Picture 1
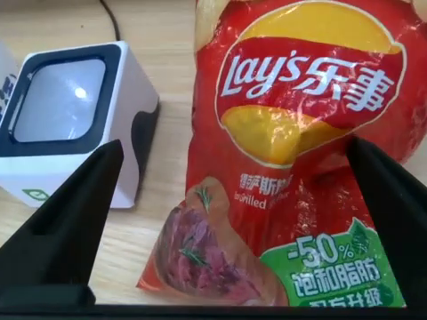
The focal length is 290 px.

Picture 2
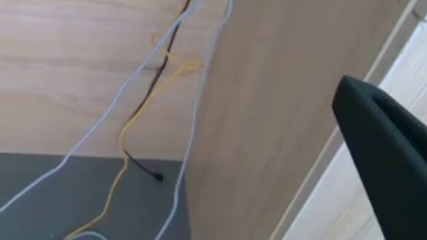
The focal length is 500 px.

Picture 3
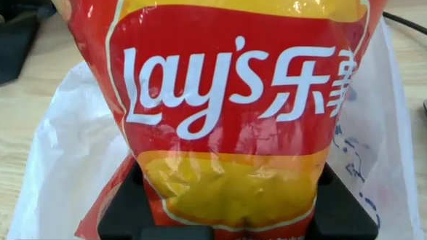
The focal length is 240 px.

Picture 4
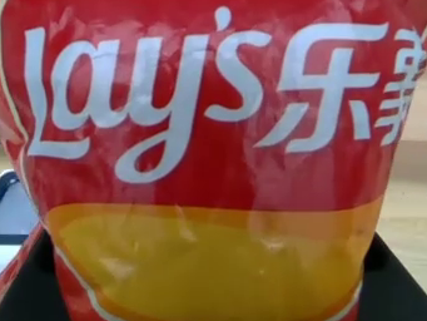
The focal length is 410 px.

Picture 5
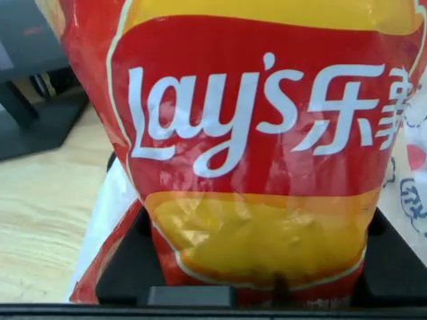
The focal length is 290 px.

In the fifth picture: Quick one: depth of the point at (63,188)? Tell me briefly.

The scene depth at the point at (63,188) is 38.8 centimeters.

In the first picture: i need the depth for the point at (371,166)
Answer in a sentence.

The distance between the lens and the point at (371,166) is 10.3 centimeters.

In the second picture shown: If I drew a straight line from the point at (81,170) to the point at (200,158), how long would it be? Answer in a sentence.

distance from the point at (81,170) to the point at (200,158) is roughly 28.2 centimeters

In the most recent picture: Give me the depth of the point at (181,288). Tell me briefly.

The scene depth at the point at (181,288) is 6.5 centimeters.

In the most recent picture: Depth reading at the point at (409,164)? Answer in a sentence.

By my estimate, the point at (409,164) is 20.6 centimeters from the camera.

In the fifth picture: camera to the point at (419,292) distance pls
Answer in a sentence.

The point at (419,292) appears at a camera distance of 6.4 centimeters.

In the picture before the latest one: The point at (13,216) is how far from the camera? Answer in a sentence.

The camera sees the point at (13,216) at a depth of 28.6 centimeters.

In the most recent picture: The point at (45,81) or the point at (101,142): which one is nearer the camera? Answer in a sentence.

Between the point at (45,81) and the point at (101,142), the one more in the foreground is the point at (101,142).

